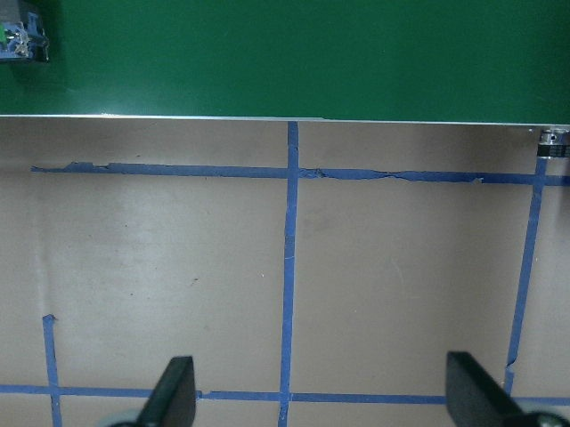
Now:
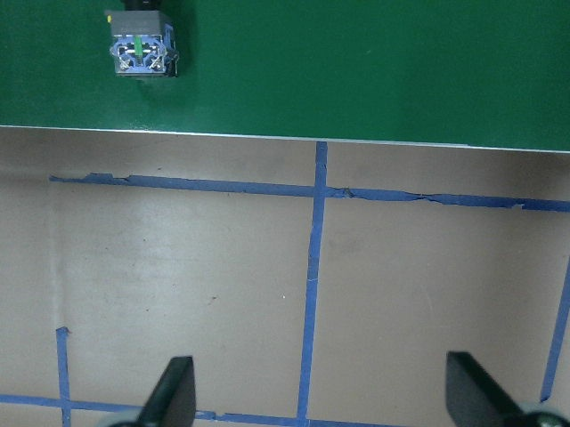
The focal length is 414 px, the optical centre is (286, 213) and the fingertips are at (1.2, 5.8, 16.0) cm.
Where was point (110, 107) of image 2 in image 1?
[87, 93]
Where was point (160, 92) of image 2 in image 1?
[134, 76]
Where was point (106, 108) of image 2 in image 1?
[83, 95]
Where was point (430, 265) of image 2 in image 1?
[400, 239]
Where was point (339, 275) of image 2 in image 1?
[315, 252]
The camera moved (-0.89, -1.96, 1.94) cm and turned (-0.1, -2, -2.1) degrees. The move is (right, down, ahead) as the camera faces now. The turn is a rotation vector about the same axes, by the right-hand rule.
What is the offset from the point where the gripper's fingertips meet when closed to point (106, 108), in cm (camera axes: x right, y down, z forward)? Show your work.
Same point in image 1: (83, 95)
Lens distortion: small
Corrected for the turn = (83, 95) rotated by (0.1, 2, 2.1) degrees = (105, 89)
Parallax in y = 89 - 108 = -19 px
Pixels from centre = 89 - 213 = -124 px
Depth = (focal length * move down - pixels from centre * move ahead) / parallax = (414 * (-1.96) - (-124) * 1.94) / (-19) = (-811.44 - (-240.56)) / (-19) = -570.88 / (-19) = 30.0 cm
Right of the camera = (x - centre x) * depth / focal length = (106 - 286) * 30.0 / 414 = -13.0 cm
Down from the camera = (y - centre y) * depth / focal length = (108 - 213) * 30.0 / 414 = -7.6 cm
Offset = (right, down, depth) - fingertips = (-13.0, -7.6, 30.0) - (1.2, 5.8, 16.0) = (-14.2, -13.4, 14.0) cm
Would the fingertips close on that exact spot? no
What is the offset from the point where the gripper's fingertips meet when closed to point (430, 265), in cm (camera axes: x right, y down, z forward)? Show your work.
Same point in image 1: (400, 239)
Lens distortion: small
Corrected for the turn = (400, 239) rotated by (0.1, 2, 2.1) degrees = (415, 243)
Parallax in y = 243 - 265 = -22 px
Pixels from centre = 243 - 213 = 30 px
Depth = (focal length * move down - pixels from centre * move ahead) / parallax = (414 * (-1.96) - 30 * 1.94) / (-22) = (-811.44 - 58.2) / (-22) = -869.64 / (-22) = 39.5 cm
Right of the camera = (x - centre x) * depth / focal length = (430 - 286) * 39.5 / 414 = 13.7 cm
Down from the camera = (y - centre y) * depth / focal length = (265 - 213) * 39.5 / 414 = 5.0 cm
Offset = (right, down, depth) - fingertips = (13.7, 5.0, 39.5) - (1.2, 5.8, 16.0) = (12.5, -0.8, 23.5) cm
Would the fingertips close on that exact spot? no
